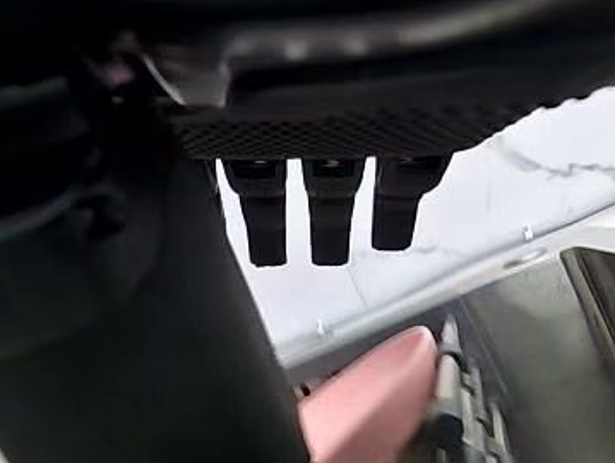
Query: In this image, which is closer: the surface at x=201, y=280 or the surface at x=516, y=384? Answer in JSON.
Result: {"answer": "surface at x=201, y=280"}
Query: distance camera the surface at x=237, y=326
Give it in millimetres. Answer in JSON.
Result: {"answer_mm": 65}
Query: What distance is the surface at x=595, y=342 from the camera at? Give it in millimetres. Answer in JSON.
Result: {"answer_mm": 286}
